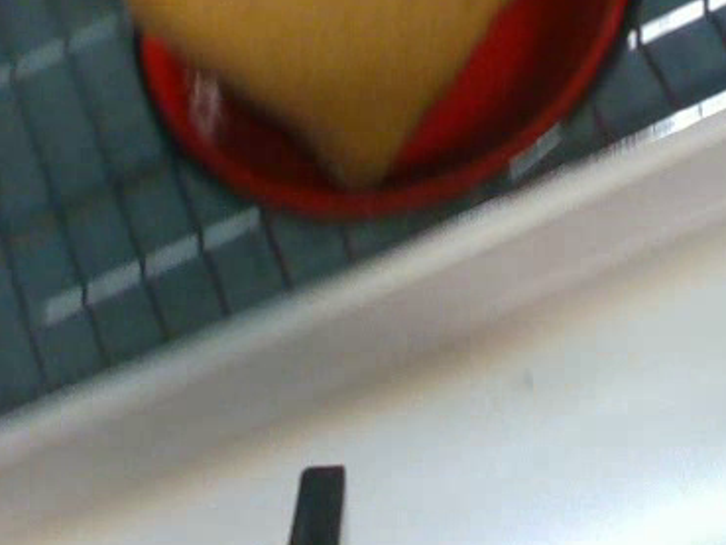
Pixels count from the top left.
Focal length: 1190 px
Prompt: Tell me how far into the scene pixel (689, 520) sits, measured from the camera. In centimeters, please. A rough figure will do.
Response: 39 centimeters

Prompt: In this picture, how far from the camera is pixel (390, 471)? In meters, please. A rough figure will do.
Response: 0.42 meters

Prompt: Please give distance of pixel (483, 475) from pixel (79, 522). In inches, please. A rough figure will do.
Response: 6 inches

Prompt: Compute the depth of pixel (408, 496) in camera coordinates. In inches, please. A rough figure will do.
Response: 16 inches

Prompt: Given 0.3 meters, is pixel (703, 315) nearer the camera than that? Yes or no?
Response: no

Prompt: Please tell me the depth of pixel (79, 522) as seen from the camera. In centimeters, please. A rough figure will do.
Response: 44 centimeters

